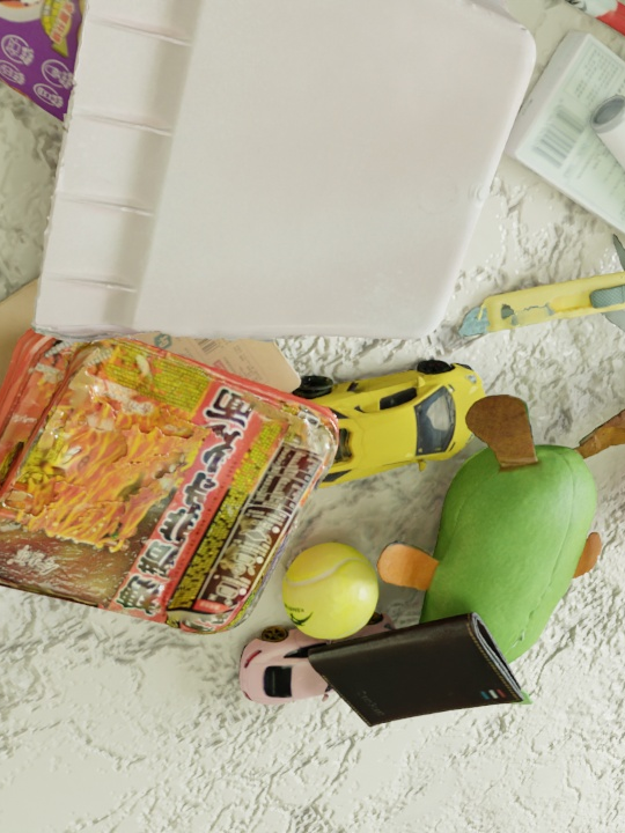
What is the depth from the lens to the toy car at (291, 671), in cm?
76.0
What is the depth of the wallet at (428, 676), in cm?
72.8
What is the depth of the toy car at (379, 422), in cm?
69.4
